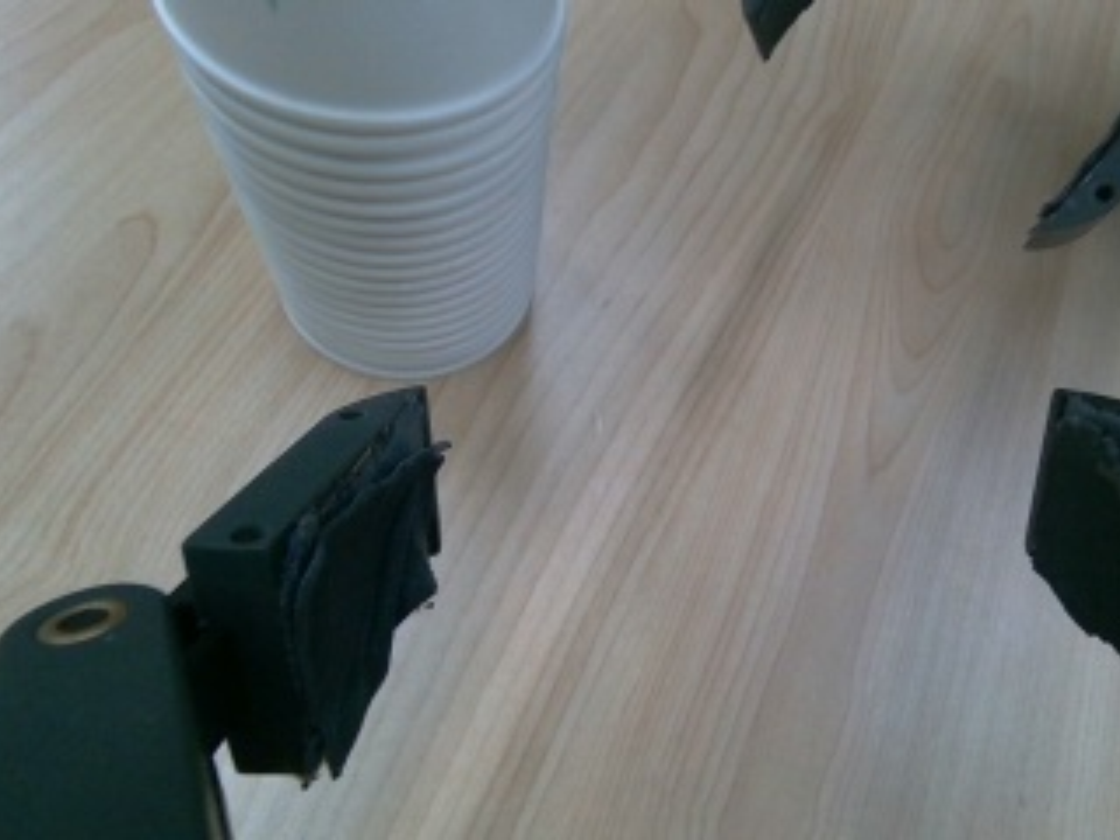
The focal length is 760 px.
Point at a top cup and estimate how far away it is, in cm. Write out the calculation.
Pixel: (362, 64)
Endpoints: (197, 66), (537, 66)
Size in the image = 537 - 197 = 340 px
Physical size ≈ 5.6 cm
Depth = focal length * physical size / size in the image = 760 * 5.6 / 340 = 12.5 cm
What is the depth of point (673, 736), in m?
0.186
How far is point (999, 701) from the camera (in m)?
0.206
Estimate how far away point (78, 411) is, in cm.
19.0
